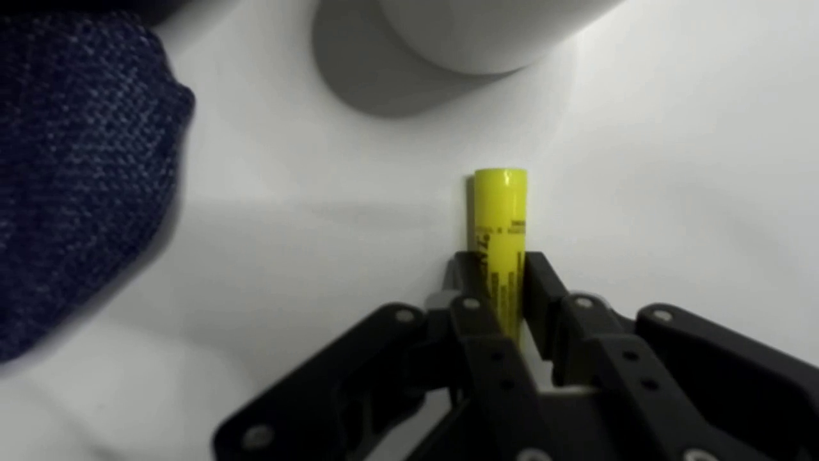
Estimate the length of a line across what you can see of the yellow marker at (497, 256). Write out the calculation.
Physical span ≈ 1.5 cm
Endpoints: (479, 256), (524, 256)
Apparent span = 524 - 479 = 45 px
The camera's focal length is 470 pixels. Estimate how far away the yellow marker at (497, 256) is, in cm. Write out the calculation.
Distance = focal length * physical span / apparent span = 470 * 1.5 / 45 = 15.7 cm
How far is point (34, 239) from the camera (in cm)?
14.5
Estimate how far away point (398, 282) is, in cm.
17.2
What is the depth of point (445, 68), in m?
0.168
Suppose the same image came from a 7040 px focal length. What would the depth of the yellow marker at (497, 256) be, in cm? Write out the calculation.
Distance = focal length * physical span / apparent span = 7040 * 1.5 / 45 = 234.7 cm
